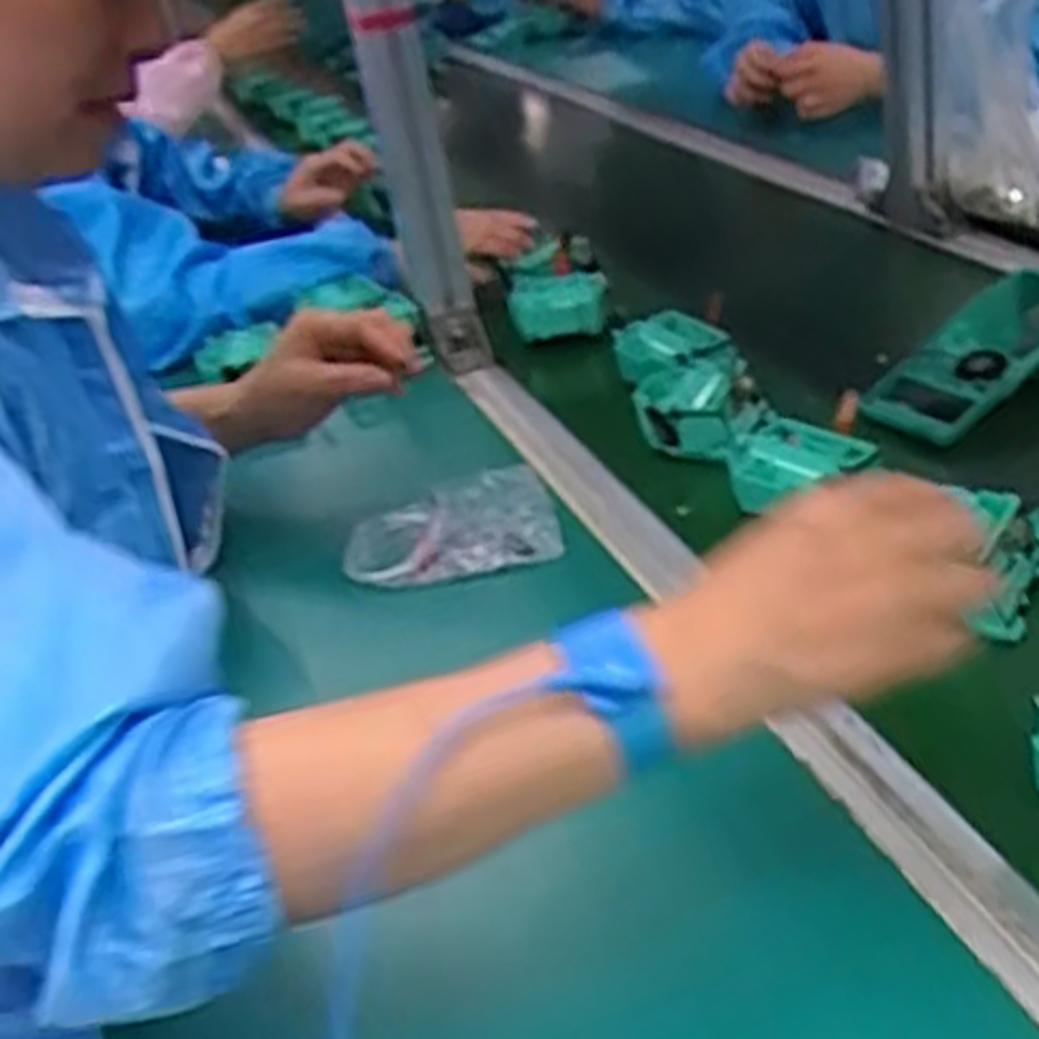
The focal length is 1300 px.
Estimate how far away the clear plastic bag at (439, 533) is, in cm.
76.3
